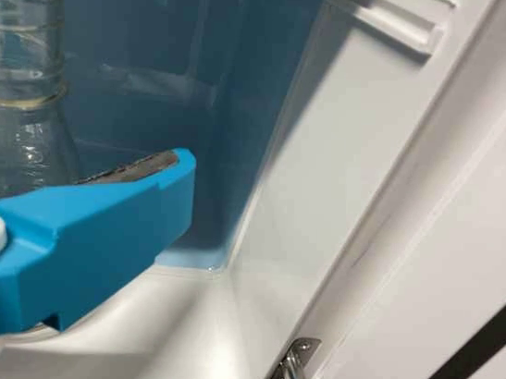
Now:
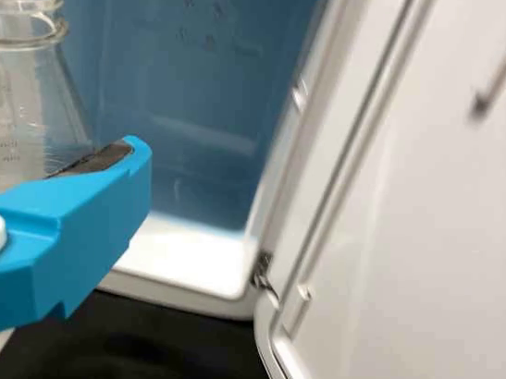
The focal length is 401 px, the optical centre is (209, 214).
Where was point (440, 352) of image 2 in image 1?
out of view
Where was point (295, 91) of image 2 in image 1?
[367, 8]
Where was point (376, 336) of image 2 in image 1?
out of view
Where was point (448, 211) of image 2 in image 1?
out of view
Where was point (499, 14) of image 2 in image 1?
out of view
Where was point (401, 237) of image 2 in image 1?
out of view
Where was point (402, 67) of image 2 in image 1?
out of view
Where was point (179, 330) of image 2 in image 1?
out of view
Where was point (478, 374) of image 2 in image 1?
out of view
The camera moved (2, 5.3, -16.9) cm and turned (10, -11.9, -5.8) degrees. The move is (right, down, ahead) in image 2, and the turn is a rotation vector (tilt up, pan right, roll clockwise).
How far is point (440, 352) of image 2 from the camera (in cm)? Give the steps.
Match in image 1: out of view, so can't triangulate
Depth by eye ≈ 17.5 cm
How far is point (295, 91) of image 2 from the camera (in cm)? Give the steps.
Match in image 1: (367, 8)
Lens distortion: small
Corrected for the turn = (367, 8) rotated by (-10, 11.9, 5.8) degrees = (476, 94)
Disparity in x = 476 - 295 = 181 px
Pixels from centre = 476 - 209 = 267 px
Depth = (focal length · move right - pixels from centre · move ahead) / disparity = (401 · 2 - 267 · (-16.9)) / 181 = (802 - (-4512.3)) / 181 = 5314.3 / 181 = 29.4 cm
